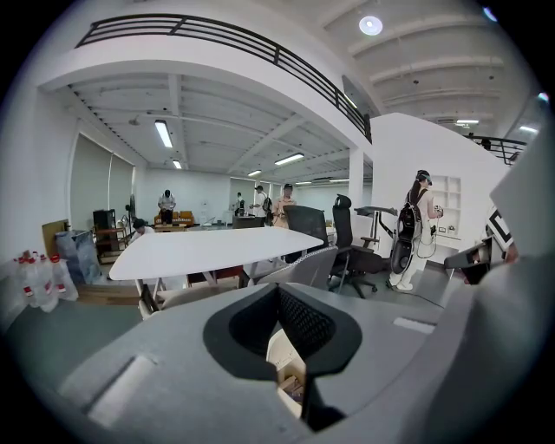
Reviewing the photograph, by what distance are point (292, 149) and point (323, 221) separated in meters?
3.464

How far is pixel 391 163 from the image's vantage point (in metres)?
2.529

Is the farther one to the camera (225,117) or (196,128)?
(196,128)

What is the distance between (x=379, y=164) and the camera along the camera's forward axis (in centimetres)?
281.2

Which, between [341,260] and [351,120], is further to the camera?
[351,120]

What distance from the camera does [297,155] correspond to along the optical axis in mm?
3248

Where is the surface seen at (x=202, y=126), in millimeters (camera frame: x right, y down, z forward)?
(-1660, -2071, 2335)

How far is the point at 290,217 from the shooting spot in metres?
1.206

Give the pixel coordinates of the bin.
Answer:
(290,367)

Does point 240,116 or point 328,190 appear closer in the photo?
point 240,116

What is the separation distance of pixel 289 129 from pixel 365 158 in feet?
7.191

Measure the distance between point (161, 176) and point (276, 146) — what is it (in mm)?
4552

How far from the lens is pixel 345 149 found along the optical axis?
315.5 cm

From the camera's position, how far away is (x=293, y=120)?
2050 mm

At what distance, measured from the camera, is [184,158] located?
3671 millimetres

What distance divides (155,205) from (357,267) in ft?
20.866

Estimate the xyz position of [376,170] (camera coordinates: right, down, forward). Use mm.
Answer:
(2685, -1295, 2895)

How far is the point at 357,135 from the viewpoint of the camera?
2.396 metres
